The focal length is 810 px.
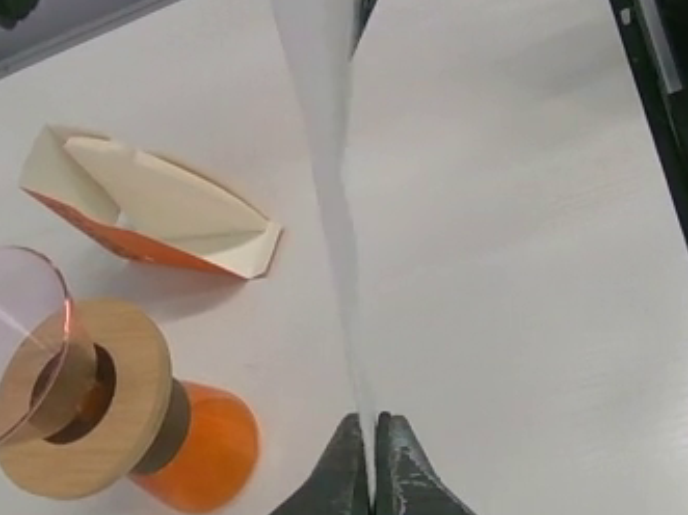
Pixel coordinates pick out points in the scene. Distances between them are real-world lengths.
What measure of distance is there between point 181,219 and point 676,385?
386 millimetres

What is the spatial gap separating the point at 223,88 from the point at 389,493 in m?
0.68

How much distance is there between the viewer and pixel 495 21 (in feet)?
2.14

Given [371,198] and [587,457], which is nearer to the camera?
[587,457]

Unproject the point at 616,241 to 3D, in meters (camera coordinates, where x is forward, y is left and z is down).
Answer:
(0.524, -0.178, -0.010)

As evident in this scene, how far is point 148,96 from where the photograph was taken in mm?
789

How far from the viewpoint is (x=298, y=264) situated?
623mm

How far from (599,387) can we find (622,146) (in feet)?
0.57

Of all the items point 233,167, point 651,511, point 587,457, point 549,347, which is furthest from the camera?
point 233,167

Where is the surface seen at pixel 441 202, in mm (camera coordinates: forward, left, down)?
(594, -71, -39)

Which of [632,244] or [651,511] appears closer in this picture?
[651,511]

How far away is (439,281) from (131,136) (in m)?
0.36

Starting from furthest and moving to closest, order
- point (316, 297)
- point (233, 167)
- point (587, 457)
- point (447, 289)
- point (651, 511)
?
point (233, 167) → point (316, 297) → point (447, 289) → point (587, 457) → point (651, 511)

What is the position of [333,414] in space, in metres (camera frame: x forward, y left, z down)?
(0.551, 0.007, 0.108)

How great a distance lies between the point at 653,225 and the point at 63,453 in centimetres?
38.6

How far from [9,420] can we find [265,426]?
6.88 inches

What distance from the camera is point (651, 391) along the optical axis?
47.0cm

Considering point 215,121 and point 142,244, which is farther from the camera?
point 215,121

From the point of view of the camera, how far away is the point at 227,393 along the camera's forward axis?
580 millimetres

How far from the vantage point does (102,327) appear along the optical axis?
48.2 cm

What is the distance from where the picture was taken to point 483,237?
566 millimetres

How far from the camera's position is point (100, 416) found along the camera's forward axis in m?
0.46

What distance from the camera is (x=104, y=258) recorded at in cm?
71.4
